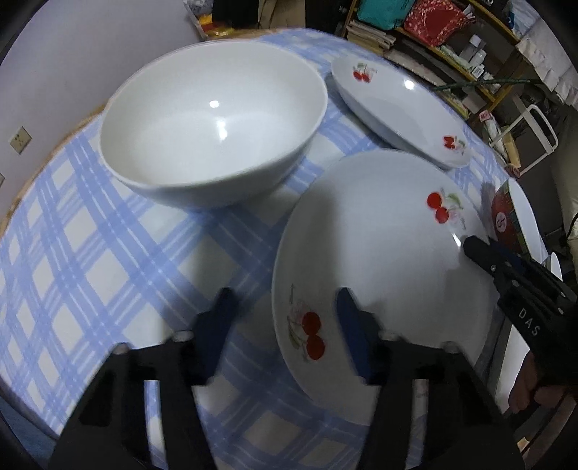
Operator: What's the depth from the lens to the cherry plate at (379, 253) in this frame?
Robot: 0.147 metres
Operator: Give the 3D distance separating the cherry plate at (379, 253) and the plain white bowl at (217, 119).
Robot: 0.161 metres
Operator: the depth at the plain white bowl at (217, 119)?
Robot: 0.157 metres
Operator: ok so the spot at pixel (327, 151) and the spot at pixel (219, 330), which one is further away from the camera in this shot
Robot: the spot at pixel (327, 151)
